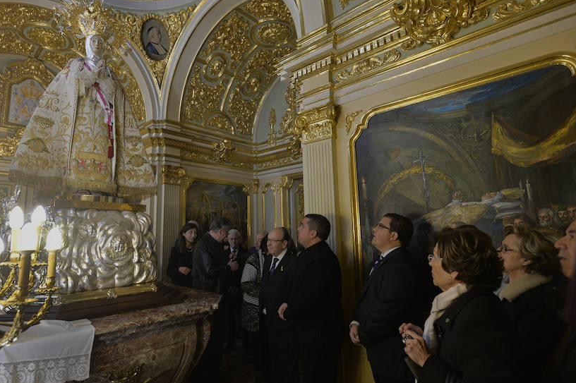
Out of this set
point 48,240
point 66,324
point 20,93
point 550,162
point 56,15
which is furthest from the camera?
point 20,93

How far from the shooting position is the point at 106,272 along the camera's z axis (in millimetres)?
2494

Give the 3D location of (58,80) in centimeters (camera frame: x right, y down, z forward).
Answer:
(-205, -100, 281)

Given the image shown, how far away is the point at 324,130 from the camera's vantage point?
153 inches

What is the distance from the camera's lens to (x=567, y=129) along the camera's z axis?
2.39m

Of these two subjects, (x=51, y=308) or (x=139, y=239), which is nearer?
(x=51, y=308)

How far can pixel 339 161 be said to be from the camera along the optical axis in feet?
12.5

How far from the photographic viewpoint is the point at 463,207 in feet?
9.40

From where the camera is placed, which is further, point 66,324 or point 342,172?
point 342,172

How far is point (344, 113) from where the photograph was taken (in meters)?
3.85

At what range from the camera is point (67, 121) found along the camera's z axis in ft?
8.97

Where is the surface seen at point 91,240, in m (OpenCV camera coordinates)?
(-1.56, 0.38, 2.50)

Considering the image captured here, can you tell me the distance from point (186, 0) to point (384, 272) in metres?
6.79

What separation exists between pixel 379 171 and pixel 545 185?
1.38 meters

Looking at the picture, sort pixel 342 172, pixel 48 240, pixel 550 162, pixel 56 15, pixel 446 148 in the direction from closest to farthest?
1. pixel 48 240
2. pixel 550 162
3. pixel 446 148
4. pixel 342 172
5. pixel 56 15

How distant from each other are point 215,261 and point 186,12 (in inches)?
219

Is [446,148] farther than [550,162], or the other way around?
[446,148]

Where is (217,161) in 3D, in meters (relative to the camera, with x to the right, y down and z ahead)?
(-1.78, -0.74, 7.99)

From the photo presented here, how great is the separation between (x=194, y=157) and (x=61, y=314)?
5.72 m

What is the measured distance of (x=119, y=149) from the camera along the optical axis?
3.01m

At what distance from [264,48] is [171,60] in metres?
2.11

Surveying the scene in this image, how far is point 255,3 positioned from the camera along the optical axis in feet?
20.3

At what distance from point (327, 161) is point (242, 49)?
4.80m
